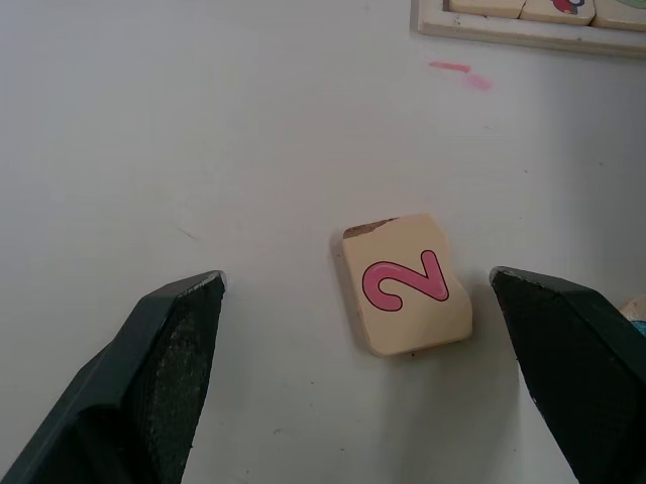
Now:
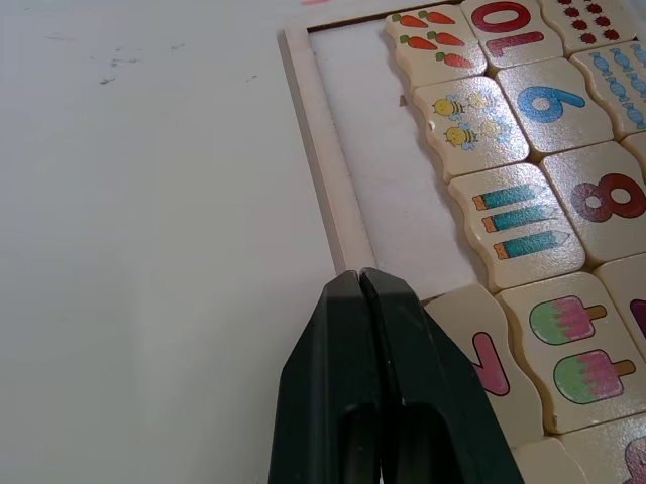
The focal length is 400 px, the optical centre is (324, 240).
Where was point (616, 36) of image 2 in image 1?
out of view
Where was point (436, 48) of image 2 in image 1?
out of view
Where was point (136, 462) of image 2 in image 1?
out of view
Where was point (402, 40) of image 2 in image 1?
out of view
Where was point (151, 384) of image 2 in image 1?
out of view
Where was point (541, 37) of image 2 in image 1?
out of view
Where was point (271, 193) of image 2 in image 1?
out of view
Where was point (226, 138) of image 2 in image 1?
out of view
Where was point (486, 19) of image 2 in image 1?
out of view
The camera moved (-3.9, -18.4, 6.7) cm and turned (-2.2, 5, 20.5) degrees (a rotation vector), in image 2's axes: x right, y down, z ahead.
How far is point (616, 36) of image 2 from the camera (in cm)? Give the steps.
Same point in image 1: out of view, so can't triangulate
Depth by eye ≈ 14.0 cm
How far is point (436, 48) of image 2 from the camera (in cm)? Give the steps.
Same point in image 1: out of view, so can't triangulate
Depth by eye ≈ 14.0 cm
